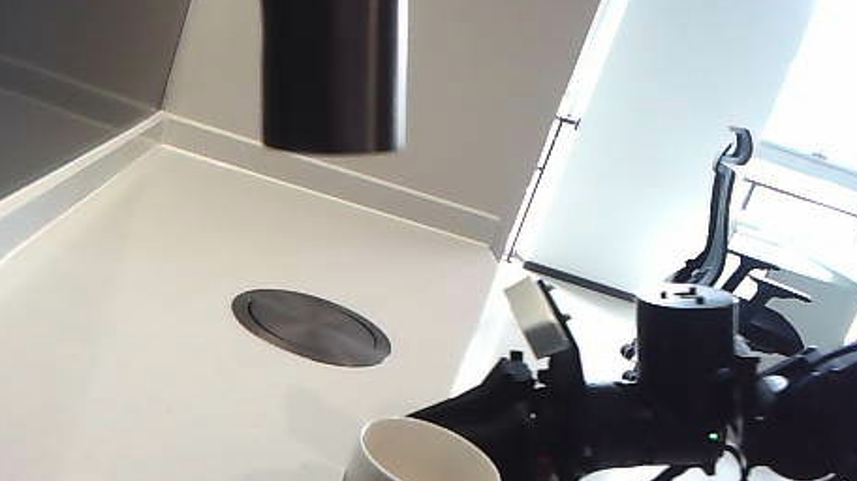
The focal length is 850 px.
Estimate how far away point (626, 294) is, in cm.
459.8
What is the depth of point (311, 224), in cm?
122.9
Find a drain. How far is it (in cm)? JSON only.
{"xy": [309, 325], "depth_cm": 86.1}
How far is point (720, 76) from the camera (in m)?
4.35
